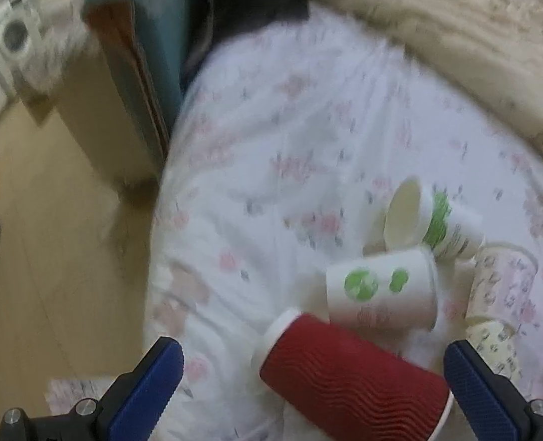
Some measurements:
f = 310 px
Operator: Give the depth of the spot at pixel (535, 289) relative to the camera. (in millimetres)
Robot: 246 millimetres
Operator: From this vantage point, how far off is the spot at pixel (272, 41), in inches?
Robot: 18.9 inches
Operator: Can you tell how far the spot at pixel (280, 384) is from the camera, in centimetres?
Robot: 18.5 centimetres
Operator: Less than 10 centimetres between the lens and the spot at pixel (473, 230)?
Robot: no
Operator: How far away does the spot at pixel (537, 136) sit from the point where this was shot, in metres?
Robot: 0.331 metres
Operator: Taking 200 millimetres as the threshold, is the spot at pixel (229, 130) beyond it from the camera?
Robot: yes
